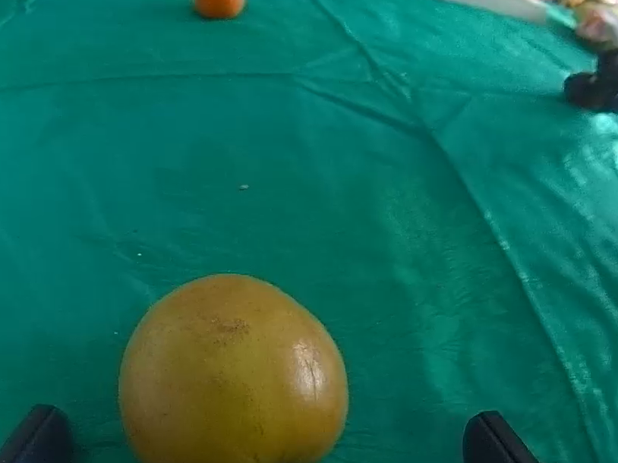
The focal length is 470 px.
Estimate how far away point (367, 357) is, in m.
0.138
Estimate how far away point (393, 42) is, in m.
0.286
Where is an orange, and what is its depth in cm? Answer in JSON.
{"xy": [219, 0], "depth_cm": 25.9}
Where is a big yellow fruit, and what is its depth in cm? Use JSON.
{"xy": [232, 377], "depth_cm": 8.5}
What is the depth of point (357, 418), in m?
0.125
